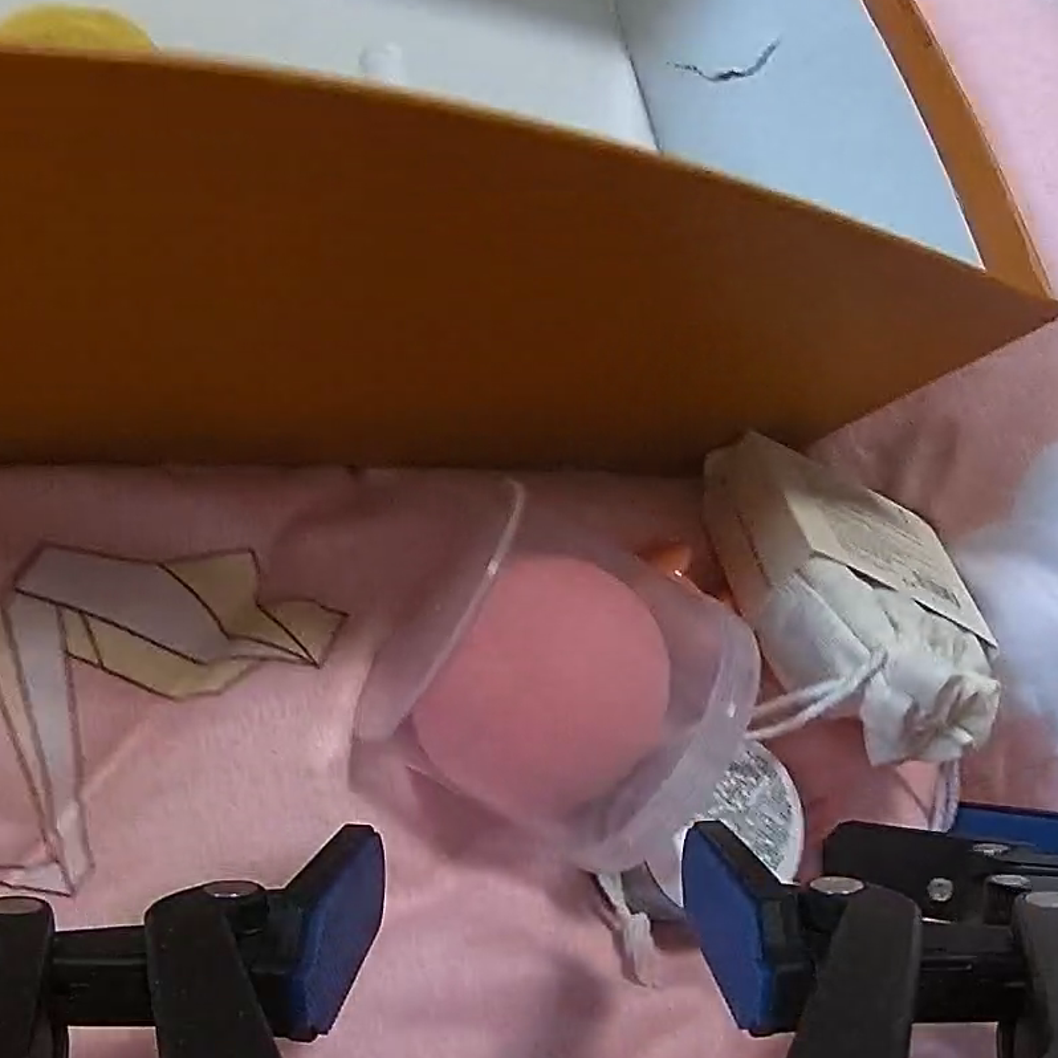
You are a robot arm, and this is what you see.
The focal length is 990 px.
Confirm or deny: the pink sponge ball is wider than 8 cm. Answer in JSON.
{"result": false}

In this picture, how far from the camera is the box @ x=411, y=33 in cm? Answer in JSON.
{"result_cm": 28.2}

